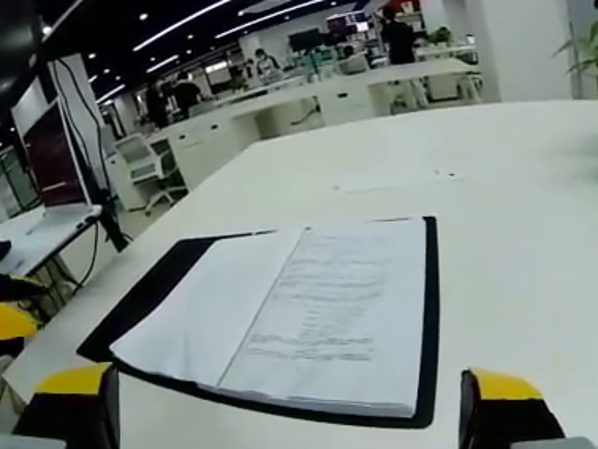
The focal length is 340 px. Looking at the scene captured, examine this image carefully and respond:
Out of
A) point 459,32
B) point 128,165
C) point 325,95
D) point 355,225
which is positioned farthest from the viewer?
point 459,32

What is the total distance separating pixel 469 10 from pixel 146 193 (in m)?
3.73

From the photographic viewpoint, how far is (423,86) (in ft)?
13.86

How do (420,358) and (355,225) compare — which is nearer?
(420,358)

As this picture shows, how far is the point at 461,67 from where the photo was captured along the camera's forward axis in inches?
82.77

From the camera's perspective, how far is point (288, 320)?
13.83 inches

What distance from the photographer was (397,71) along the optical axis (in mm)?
2614

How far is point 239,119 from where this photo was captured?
109.99 inches

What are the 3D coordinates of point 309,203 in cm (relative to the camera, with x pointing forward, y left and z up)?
(63.5, -2.0, 4.1)

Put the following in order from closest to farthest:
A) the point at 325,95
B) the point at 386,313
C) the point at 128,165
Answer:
the point at 386,313
the point at 325,95
the point at 128,165

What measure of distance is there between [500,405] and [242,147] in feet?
9.55

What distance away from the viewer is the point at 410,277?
35.7cm

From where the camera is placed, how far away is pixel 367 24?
444.0 centimetres

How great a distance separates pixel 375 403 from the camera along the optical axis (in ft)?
0.76

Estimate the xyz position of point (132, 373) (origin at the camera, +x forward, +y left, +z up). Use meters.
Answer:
(0.343, 0.203, -0.183)

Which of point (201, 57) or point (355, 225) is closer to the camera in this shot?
point (355, 225)

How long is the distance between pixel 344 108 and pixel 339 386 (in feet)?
7.73

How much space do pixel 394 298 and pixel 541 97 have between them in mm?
2834

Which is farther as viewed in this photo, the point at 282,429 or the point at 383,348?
the point at 383,348

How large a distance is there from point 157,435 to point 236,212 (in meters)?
0.50

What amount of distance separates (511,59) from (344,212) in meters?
2.54

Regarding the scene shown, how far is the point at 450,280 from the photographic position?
342 millimetres

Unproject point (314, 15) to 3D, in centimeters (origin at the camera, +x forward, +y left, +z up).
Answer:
(552.6, -33.1, 403.0)
